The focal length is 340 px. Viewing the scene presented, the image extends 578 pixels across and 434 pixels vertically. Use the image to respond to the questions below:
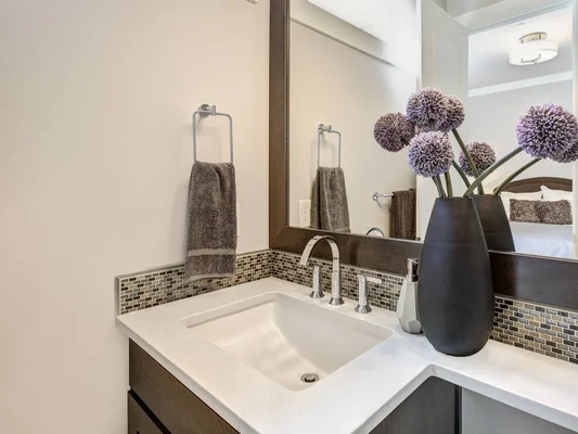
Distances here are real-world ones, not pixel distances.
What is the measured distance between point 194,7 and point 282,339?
1.11 meters

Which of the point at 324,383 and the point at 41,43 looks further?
the point at 41,43

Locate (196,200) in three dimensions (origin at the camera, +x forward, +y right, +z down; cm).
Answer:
(110, -30, -5)

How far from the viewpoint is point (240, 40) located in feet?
4.12

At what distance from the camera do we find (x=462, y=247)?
727 mm

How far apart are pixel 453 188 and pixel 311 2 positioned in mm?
910

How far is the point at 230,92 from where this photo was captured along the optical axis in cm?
123

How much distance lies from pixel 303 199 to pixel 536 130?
2.58 feet

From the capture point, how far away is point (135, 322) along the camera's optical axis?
3.09ft

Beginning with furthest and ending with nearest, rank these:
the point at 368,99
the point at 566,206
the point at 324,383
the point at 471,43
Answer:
the point at 368,99, the point at 471,43, the point at 566,206, the point at 324,383

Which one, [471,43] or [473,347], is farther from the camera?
[471,43]

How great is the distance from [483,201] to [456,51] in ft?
1.46

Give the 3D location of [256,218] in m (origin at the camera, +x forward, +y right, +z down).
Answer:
(1.33, -0.13, 0.01)

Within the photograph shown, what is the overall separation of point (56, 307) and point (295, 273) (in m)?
0.74

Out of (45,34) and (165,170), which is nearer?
(45,34)

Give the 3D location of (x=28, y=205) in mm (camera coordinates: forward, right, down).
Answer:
(835, -632, -28)

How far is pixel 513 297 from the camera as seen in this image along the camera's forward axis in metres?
0.79

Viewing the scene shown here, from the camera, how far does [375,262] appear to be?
41.4 inches

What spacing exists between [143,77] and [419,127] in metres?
0.79

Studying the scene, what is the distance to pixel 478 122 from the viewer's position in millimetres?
886

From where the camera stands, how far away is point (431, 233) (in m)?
0.77

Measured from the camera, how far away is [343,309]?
1018 millimetres

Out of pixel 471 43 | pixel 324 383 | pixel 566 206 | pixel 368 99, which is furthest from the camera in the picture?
pixel 368 99
